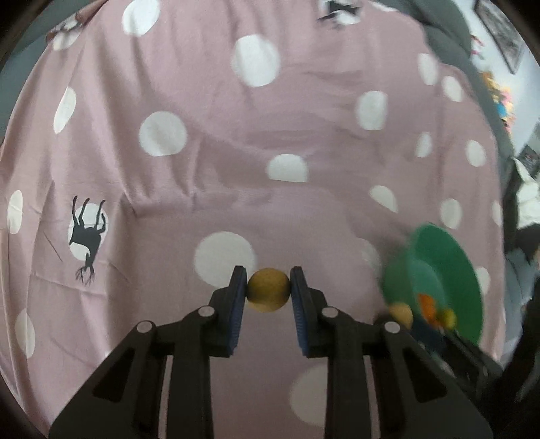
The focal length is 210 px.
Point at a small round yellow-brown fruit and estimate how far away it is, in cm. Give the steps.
Location: (268, 294)
Opposite edges: (268, 267), (268, 312)
Size in pixels = 312 − 267 = 45 px
Real size ≈ 2.6 cm
Distance from the camera = focal length × real size ÷ size in pixels = 210 × 2.6 ÷ 45 = 12.1 cm
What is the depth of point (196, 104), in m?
0.239
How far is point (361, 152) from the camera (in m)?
0.332
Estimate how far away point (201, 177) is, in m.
0.246
